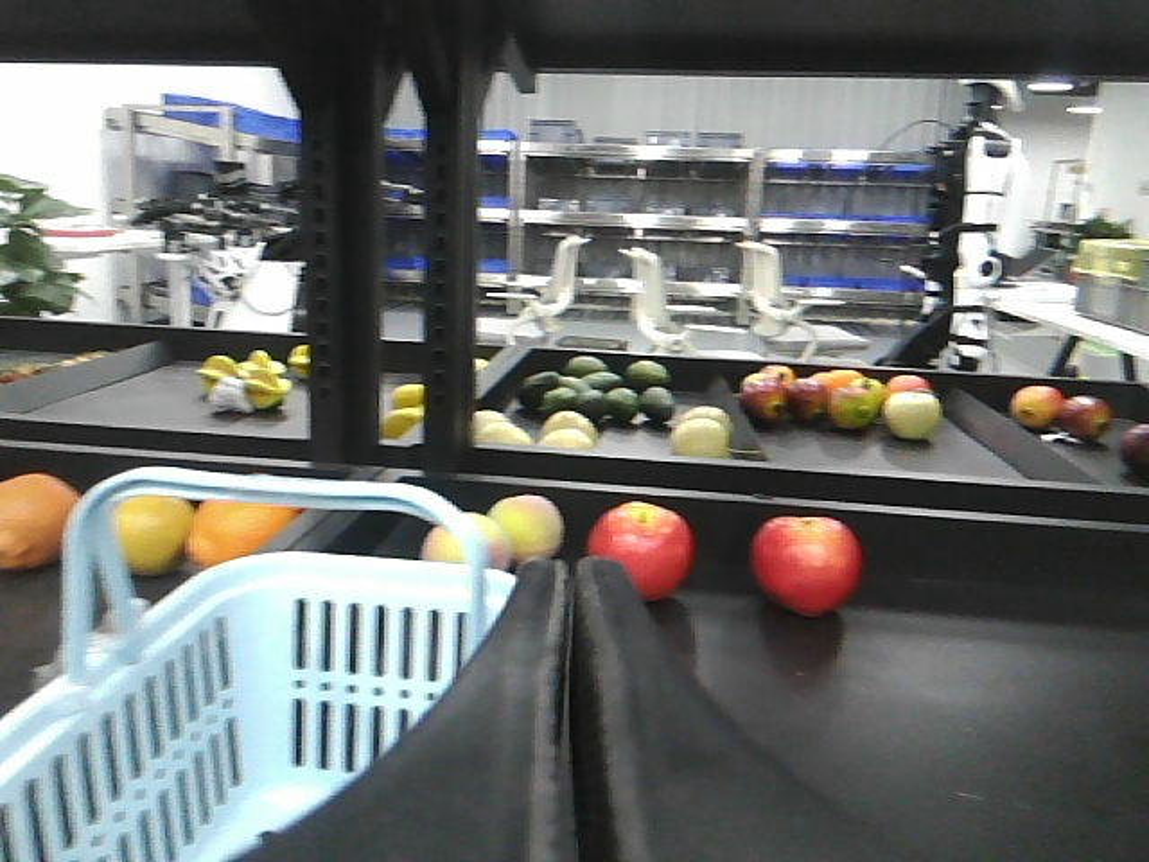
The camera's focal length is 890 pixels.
- Give me the width of the bright apple at (x=803, y=557), please. I need it in centimetres.
- 9.4 cm
- Need depth of the bright apple at (x=803, y=557) from the camera. I need it in centimetres.
- 79.0 cm
- How far does the basket at (x=192, y=728) lie from the point of view of this shot, in centimetres?
- 48.1 cm
